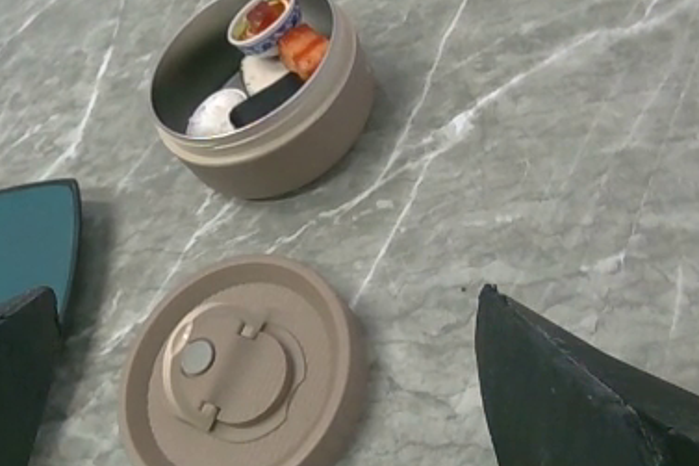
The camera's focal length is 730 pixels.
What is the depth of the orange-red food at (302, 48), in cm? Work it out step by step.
Physical size ≈ 2.2 cm
Endpoints: (286, 65), (317, 34)
Apparent size = √((317 − 286)² + (65 − 34)²) = 44 px
Distance = focal length × physical size / apparent size = 730 × 2.2 / 44 = 36.5 cm
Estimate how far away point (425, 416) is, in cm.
28.9
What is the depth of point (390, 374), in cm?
30.5
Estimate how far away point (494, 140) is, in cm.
34.6
